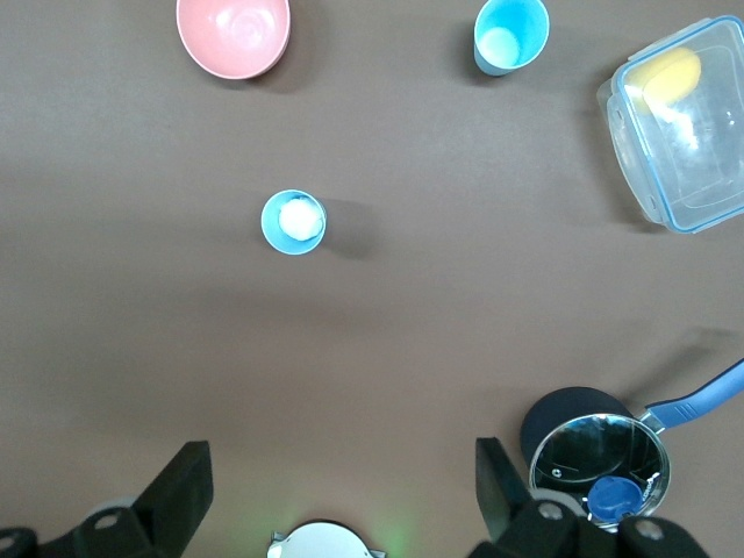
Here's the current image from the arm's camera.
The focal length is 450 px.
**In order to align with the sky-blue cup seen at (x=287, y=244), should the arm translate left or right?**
Left, judging by the image.

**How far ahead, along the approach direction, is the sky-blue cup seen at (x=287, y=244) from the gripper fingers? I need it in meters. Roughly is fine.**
Close to 0.42 m.

